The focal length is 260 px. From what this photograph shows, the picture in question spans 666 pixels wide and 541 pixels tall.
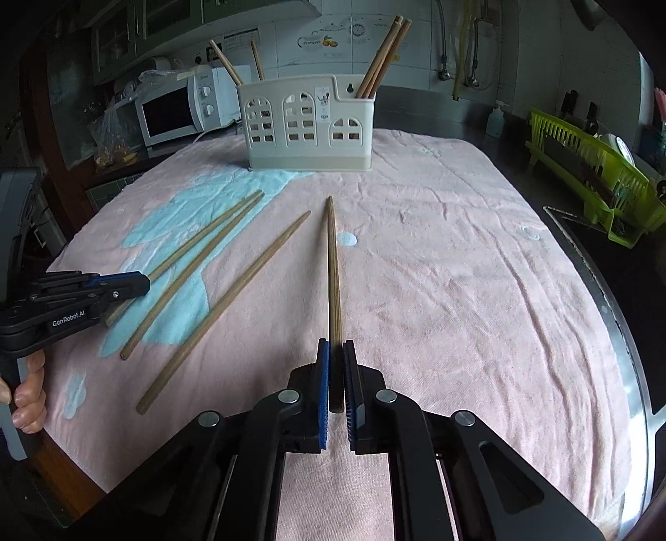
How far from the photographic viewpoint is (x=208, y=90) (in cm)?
61.8

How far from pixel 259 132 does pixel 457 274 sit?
322mm

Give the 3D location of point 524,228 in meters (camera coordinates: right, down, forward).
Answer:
(0.238, -0.068, 0.248)

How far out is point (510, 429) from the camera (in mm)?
108

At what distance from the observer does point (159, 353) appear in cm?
15.3

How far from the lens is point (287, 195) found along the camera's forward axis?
0.296 meters

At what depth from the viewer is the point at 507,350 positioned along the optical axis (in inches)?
5.73

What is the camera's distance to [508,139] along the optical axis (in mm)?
725

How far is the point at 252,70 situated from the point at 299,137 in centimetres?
95.0

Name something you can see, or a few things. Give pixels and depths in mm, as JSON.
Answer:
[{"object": "holder", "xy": [308, 124], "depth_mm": 298}, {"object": "loose chopstick", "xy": [224, 307], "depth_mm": 180}]

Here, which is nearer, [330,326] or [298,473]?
[298,473]

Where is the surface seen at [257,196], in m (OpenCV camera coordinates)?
(-0.093, -0.108, 0.298)

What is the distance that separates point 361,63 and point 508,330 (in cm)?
114.5

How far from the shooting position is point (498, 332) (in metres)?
0.156

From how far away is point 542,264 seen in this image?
203 millimetres

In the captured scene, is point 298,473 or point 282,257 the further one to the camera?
point 282,257

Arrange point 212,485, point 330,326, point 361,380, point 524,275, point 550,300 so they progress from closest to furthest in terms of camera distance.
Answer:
point 212,485
point 361,380
point 330,326
point 550,300
point 524,275

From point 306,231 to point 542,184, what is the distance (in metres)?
0.595
